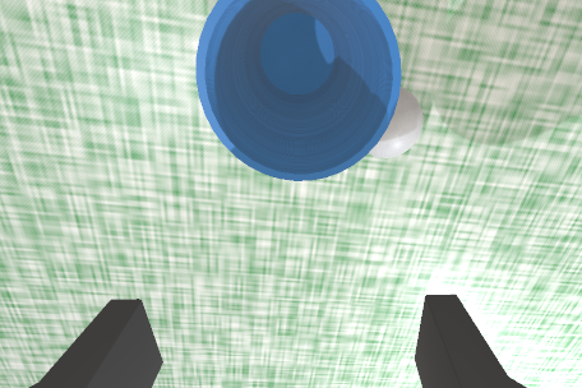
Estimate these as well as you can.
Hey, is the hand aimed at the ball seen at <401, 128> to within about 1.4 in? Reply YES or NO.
NO
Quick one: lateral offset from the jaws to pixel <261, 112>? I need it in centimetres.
left by 2 cm
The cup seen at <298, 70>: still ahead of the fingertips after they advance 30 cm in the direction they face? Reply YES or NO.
NO
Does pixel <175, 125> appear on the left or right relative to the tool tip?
left
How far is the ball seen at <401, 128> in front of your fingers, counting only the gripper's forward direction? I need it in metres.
0.13 m
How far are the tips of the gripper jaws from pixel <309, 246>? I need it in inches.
8 in
